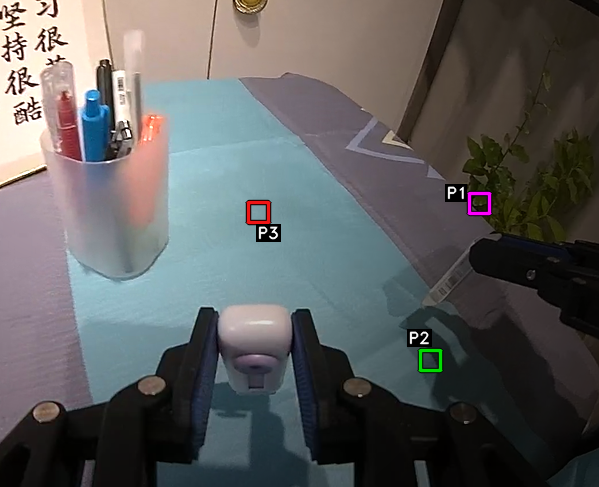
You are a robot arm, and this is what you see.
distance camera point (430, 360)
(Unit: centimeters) 22.2
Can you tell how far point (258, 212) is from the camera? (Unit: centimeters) 28.6
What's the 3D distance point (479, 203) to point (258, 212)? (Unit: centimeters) 41.4
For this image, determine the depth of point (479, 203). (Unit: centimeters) 52.8
